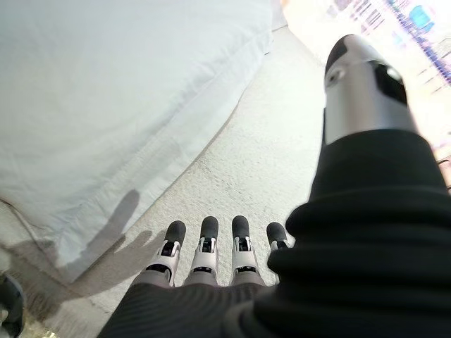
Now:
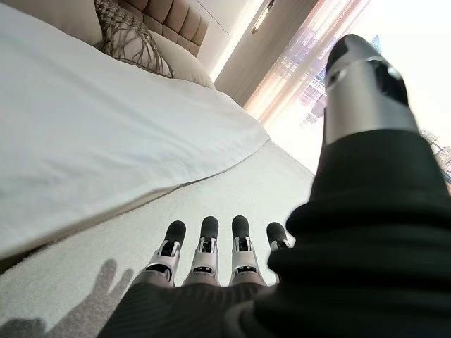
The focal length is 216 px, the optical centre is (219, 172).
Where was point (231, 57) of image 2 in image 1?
out of view
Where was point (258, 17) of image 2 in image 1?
out of view
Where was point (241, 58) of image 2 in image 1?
out of view
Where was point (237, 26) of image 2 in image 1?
out of view
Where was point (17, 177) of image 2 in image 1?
out of view
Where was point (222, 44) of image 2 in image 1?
out of view
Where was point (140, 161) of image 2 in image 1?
out of view
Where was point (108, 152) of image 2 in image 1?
out of view
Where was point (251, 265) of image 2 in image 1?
on the gripper
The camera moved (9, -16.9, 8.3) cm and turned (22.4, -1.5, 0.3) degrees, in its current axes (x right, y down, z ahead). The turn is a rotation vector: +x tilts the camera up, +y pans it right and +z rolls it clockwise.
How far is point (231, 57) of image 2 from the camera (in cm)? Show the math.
Match in image 1: out of view, so can't triangulate
Estimated depth ~ 230.0 cm
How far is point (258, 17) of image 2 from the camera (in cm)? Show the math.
Match in image 1: out of view, so can't triangulate
Estimated depth ~ 208.9 cm
